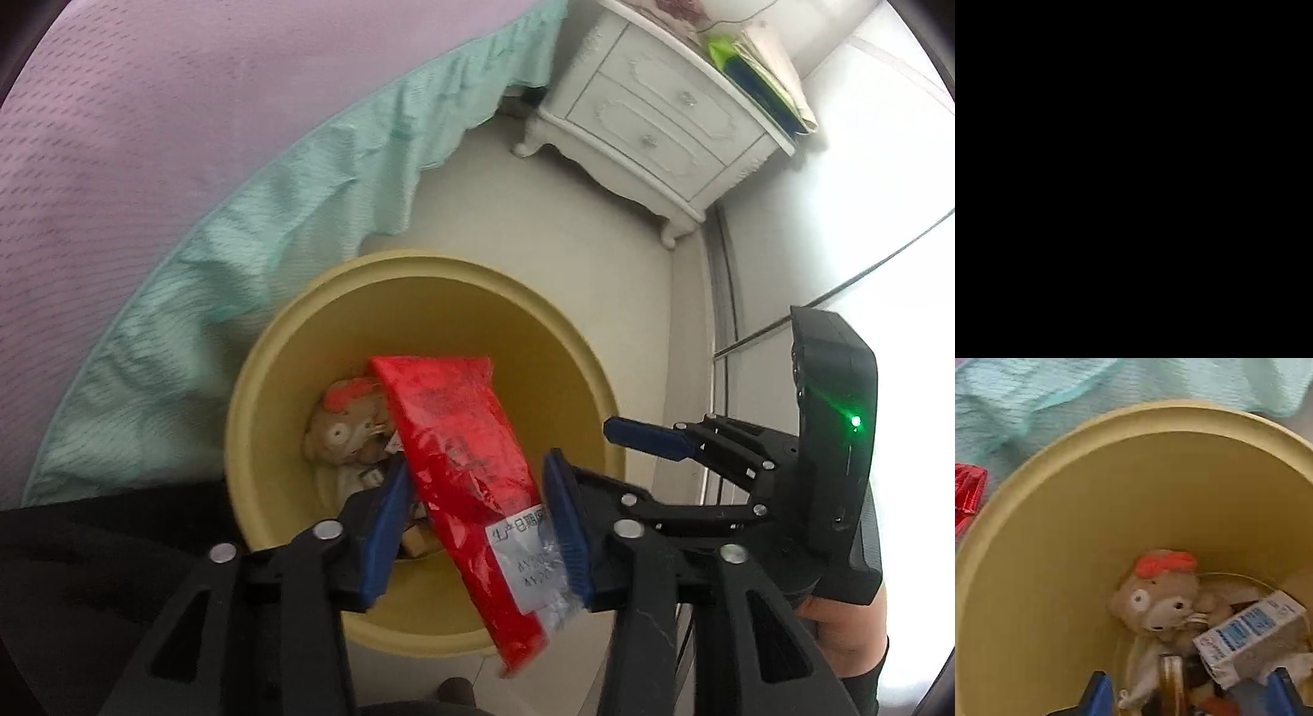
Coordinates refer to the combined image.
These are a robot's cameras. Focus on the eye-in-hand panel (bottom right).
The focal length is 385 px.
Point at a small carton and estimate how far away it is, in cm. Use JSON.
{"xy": [1251, 638], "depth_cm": 38.0}
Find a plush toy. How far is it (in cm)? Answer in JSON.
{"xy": [1155, 601], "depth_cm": 38.7}
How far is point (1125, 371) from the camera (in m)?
0.280
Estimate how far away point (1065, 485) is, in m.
0.277
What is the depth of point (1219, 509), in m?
0.327
